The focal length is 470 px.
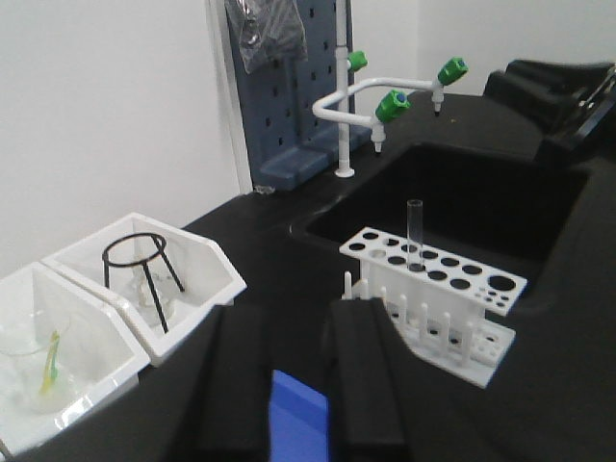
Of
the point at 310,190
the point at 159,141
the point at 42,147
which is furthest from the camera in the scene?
the point at 310,190

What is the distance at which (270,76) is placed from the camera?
38.74 inches

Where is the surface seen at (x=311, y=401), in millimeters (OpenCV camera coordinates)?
(12, 205, 513)

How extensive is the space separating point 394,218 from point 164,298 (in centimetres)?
67.4

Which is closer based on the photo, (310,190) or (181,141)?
(181,141)

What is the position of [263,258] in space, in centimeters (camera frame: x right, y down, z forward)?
(-6.3, 8.1, 80.8)

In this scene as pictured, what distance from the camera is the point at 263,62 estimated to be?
0.862 metres

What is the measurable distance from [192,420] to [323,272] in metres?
0.685

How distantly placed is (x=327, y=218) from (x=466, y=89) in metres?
0.852

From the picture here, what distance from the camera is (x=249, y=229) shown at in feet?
2.942

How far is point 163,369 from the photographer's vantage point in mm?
96

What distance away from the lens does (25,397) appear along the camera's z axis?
552 mm

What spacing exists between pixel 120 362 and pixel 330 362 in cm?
52.2

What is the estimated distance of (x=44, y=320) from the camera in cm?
63.2

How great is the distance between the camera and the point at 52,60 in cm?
66.5

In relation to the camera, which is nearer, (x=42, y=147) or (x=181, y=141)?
(x=42, y=147)

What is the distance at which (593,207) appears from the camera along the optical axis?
0.869m

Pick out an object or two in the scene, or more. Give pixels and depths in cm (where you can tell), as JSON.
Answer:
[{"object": "blue tray", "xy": [297, 418], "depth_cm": 52.7}, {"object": "green-capped faucet", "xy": [391, 101], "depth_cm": 77.2}, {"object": "white rack", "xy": [439, 281], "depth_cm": 56.9}, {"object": "black sink", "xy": [462, 197], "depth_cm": 113.4}, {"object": "glass beaker", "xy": [39, 360]}]
